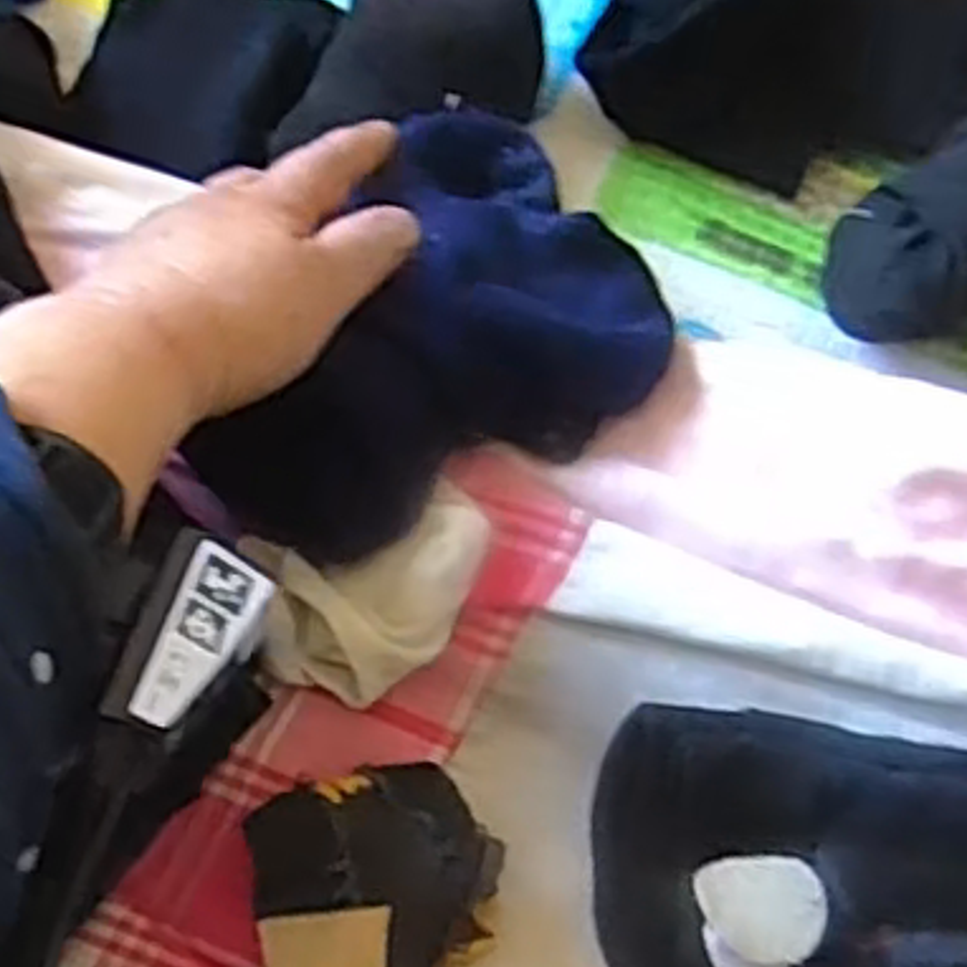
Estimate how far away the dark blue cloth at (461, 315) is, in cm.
49.9
